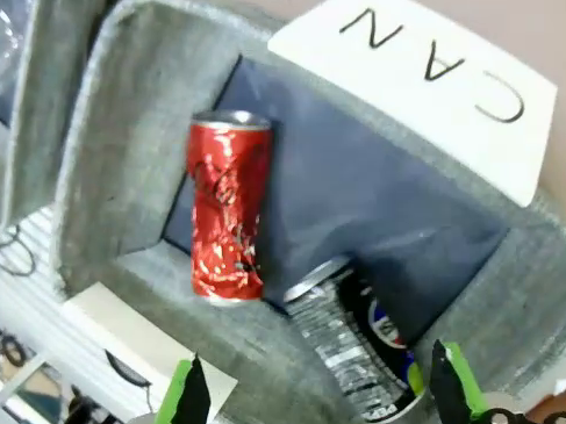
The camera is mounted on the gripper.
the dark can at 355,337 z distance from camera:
27.9 cm.
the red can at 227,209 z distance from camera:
25.3 cm.
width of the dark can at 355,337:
5.5 cm.
